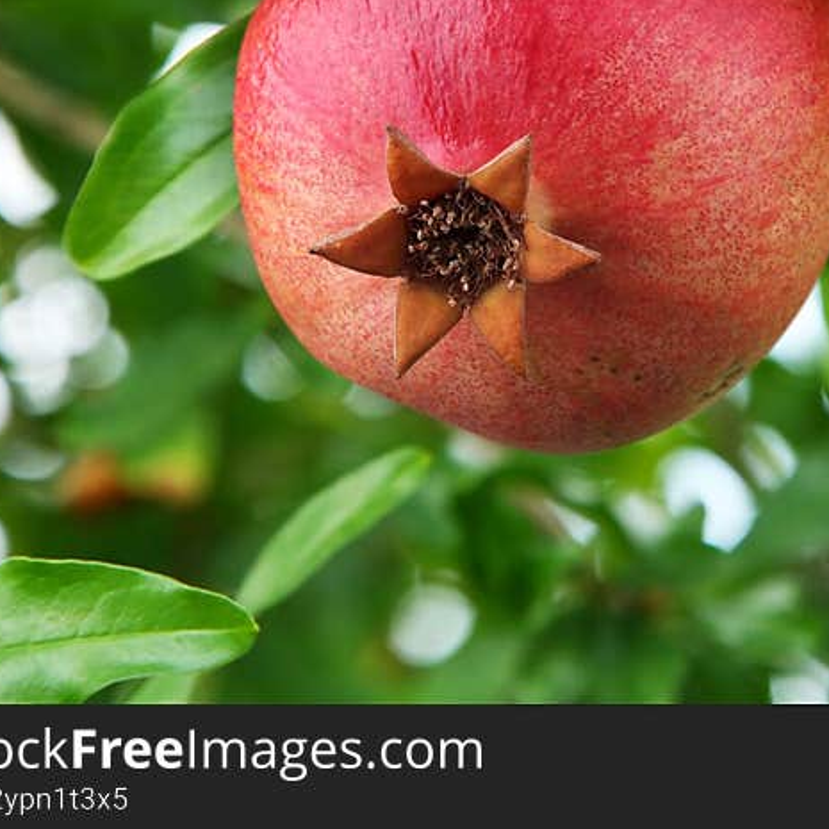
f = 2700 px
Prompt: What's the minimum gripper opening that fits around the pomegranate calyx (mm)?
Response: about 36mm

Prompt: Please report the distance between the lens and the red pomegranate located at (546,132). Measure in mm.
Response: about 366mm

